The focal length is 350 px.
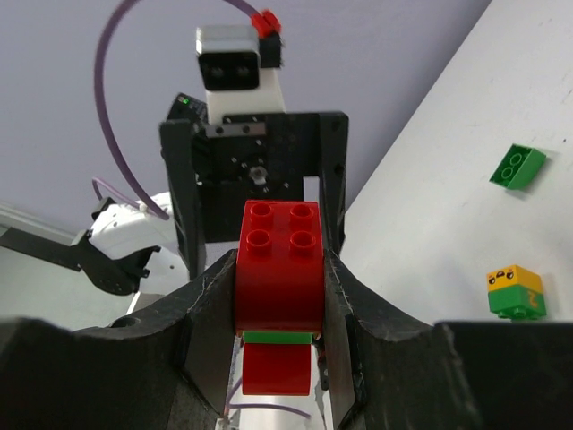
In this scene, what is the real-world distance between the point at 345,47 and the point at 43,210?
0.796 m

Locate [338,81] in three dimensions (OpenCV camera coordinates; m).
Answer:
(0.089, -0.261, 0.694)

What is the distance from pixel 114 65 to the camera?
66.8cm

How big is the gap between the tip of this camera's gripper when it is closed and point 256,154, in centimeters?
13.6

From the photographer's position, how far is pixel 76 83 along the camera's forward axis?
2.269ft

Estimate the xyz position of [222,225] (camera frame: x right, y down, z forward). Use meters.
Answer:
(-0.057, 0.010, 0.283)

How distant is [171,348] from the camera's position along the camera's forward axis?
64mm

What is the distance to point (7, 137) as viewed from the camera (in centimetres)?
74.8

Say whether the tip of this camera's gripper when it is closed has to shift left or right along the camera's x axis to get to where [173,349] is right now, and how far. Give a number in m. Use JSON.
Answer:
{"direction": "left", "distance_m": 0.017}

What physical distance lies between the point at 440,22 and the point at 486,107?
0.249 meters

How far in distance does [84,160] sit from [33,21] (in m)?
0.274

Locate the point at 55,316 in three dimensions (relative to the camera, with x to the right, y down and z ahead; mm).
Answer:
(-1901, 826, 2770)

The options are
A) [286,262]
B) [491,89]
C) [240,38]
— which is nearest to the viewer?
[286,262]

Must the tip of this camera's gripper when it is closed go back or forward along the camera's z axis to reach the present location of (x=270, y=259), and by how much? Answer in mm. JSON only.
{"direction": "back", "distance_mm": 21}

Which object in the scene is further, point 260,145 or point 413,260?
point 413,260

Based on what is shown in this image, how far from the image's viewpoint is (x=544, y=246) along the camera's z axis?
32.9cm

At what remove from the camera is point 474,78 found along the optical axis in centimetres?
54.1

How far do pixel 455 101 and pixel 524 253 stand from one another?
31.3 cm

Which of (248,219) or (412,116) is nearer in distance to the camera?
(248,219)

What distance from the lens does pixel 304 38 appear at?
0.654 meters

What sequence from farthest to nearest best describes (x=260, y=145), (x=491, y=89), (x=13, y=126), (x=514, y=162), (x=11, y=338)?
1. (x=13, y=126)
2. (x=491, y=89)
3. (x=514, y=162)
4. (x=260, y=145)
5. (x=11, y=338)

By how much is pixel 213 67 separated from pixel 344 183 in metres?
0.121

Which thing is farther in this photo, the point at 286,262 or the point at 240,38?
the point at 240,38

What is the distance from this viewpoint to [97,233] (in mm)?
459

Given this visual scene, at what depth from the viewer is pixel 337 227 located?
237 mm

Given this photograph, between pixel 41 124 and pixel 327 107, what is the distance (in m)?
0.602

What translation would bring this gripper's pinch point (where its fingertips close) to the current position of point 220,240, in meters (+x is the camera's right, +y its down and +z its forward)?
(-0.055, 0.004, 0.140)
